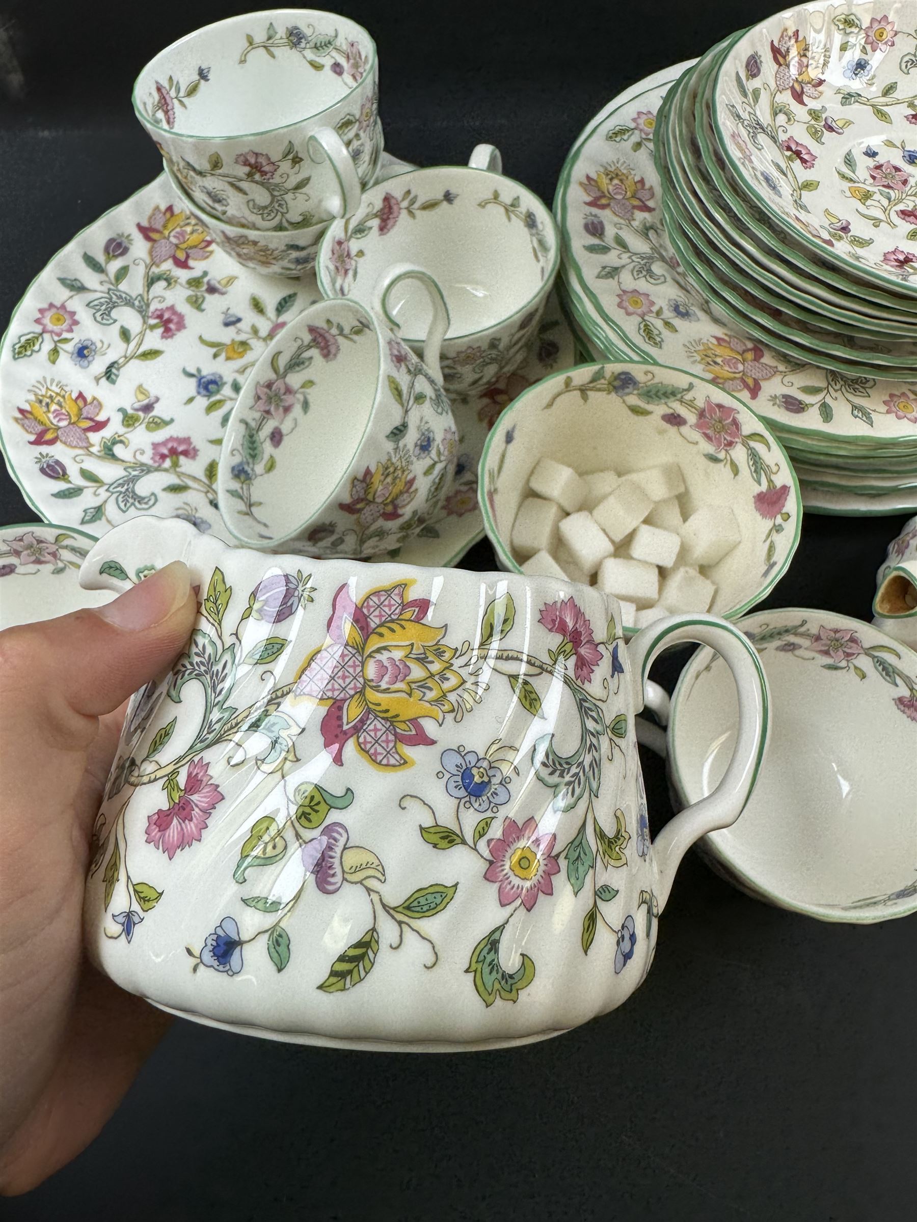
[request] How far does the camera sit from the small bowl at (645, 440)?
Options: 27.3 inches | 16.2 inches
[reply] 16.2 inches
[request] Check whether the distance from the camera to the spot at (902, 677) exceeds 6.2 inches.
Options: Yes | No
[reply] Yes
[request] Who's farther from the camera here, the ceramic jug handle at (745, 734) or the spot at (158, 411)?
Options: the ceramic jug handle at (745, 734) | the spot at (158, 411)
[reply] the spot at (158, 411)
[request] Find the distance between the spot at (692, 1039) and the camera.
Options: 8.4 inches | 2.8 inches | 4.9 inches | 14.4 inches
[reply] 14.4 inches
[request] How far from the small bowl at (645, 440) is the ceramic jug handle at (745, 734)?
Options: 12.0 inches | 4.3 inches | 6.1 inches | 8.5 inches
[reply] 6.1 inches
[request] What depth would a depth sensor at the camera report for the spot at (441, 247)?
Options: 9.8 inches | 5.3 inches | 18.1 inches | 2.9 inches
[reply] 18.1 inches
